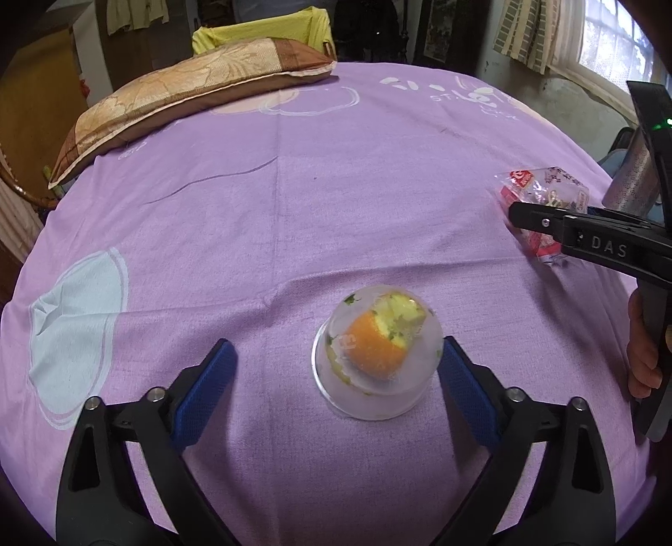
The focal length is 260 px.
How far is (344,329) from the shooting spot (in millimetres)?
91

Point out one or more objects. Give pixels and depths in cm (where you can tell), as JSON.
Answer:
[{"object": "brown pillow", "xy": [181, 97], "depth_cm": 29.7}, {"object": "crumpled snack wrapper", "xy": [542, 201], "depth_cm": 13.3}, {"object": "silvery patterned cylinder", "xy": [630, 177]}, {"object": "clear plastic cup", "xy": [375, 353]}, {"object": "purple bedsheet", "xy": [293, 201], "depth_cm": 17.6}]

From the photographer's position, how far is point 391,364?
0.276 ft

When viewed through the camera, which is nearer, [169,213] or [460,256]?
[460,256]

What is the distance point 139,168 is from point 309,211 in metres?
0.255

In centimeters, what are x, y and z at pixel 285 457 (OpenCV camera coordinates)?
(-2.1, 7.8, 8.5)

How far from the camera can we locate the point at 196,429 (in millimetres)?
65

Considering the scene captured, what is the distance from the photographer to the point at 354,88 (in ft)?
1.172

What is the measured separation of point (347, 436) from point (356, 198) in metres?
0.147

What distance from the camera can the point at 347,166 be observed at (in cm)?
20.2

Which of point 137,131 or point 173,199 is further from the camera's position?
point 137,131

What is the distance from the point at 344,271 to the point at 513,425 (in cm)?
10.4

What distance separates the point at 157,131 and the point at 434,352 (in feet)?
1.592

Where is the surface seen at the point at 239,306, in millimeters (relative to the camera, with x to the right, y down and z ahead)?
(-51, 20, 127)

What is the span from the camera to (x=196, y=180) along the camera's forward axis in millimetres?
201

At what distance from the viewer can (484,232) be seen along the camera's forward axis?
157 millimetres

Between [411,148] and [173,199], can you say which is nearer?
[173,199]

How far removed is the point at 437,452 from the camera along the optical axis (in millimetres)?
84
